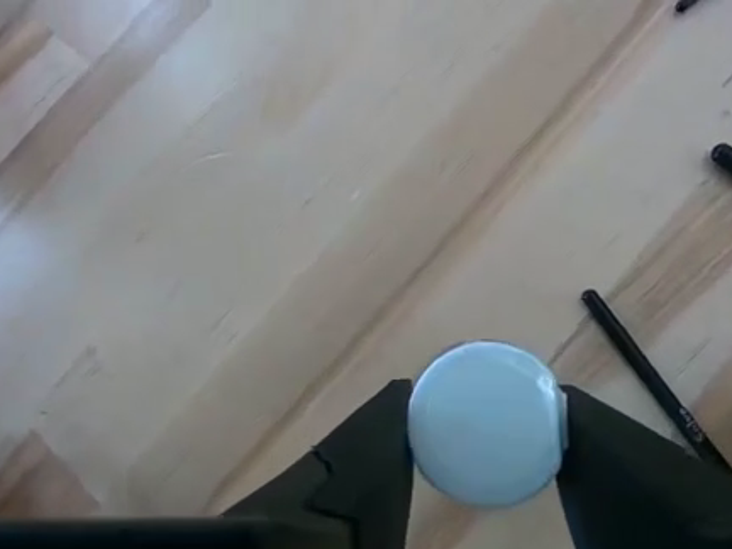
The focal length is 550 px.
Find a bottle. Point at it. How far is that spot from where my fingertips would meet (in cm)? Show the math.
Where the fingertips would meet: pixel (482, 405), depth ≈ 11.0 cm
Bottle: pixel (485, 422), depth ≈ 9.1 cm
Ahead = object depth - fingertip depth = 9.1 - 11.0 = -1.9 cm
Right of the fingertips ≈ -0.1 cm
Down from the fingertips ≈ 0.0 cm
Straight-line distance = sqrt(ahead^2 + right^2 + down^2) = sqrt((-1.9)^2 + (-0.1)^2 + 0.0^2) = 1.9 cm
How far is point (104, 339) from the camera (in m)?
0.204
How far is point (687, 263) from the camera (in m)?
0.188
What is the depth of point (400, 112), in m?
0.206
